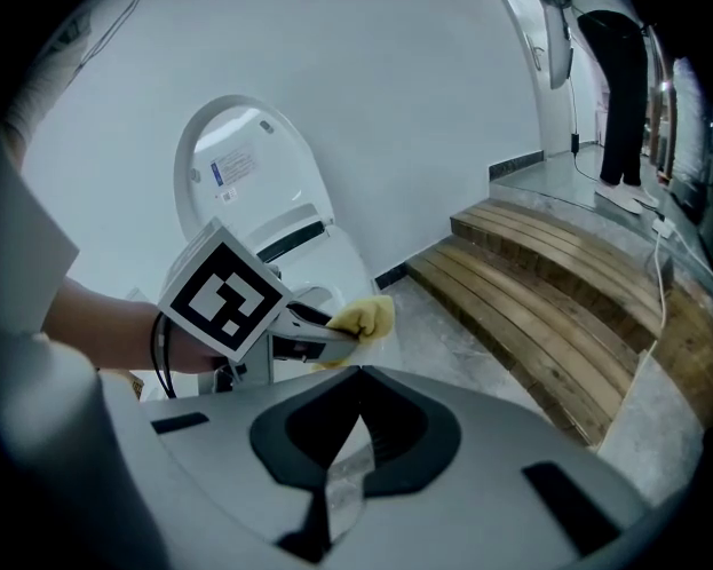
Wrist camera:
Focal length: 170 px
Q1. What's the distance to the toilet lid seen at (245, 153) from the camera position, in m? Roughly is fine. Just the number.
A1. 0.37

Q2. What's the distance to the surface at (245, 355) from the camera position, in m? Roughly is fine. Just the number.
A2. 0.10

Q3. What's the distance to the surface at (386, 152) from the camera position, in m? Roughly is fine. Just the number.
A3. 0.57

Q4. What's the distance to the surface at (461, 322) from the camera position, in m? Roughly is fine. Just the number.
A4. 0.59

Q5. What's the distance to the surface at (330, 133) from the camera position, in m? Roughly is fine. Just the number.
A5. 0.48

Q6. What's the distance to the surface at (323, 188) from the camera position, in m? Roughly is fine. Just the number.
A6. 0.41

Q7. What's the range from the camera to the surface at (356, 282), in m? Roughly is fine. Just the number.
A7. 0.31

